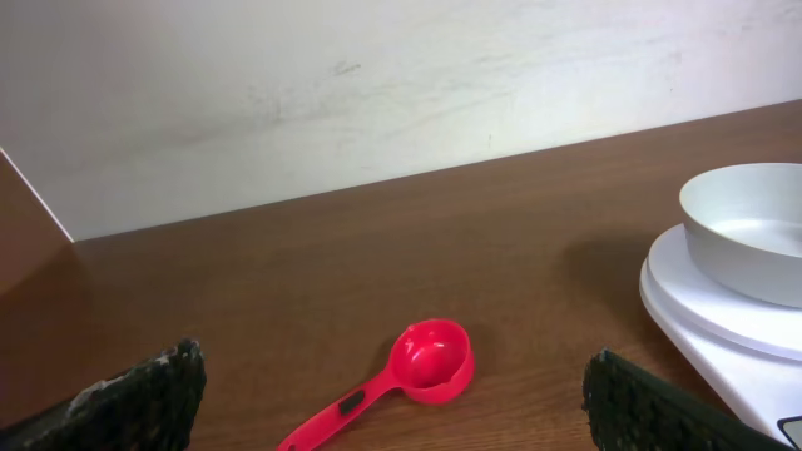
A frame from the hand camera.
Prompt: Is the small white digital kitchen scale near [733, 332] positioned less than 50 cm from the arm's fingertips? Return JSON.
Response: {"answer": true}

